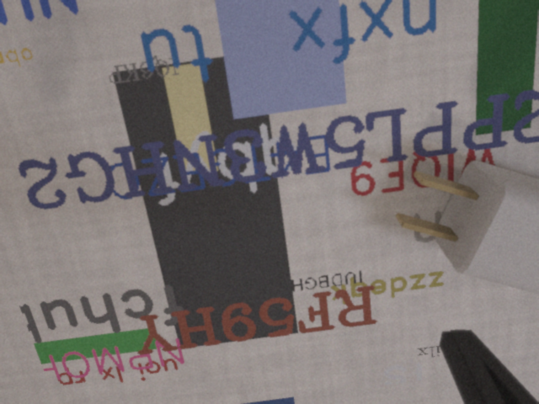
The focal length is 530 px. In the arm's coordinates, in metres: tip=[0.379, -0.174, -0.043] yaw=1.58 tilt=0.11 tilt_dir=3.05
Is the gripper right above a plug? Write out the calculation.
Plug: pixel (488, 225)
Spot straight below the gripper: (219, 240)
Gap right in the picture ~ 0.068 m
Gap up in the picture ~ 0.014 m
Picture right, in the arm's axes = (cos(yaw), sin(yaw)) = (cos(1.58), sin(1.58)) = (-0.009, 1.000)
Picture up, in the arm's axes = (-sin(yaw), cos(yaw)) = (-1.000, -0.009)
Move = gap right * picture right + gap up * picture up = 0.068 * (-0.009, 1.000) + 0.014 * (-1.000, -0.009) = (-0.015, 0.068) m
Target = tip + move = (0.379, -0.174) + (-0.015, 0.068) = (0.364, -0.106) m
Distance to move = sqrt((-0.015)**2 + 0.068**2) = 0.070 m
Lined up (within 0.02 m)? 0.070 >= 0.02, so no
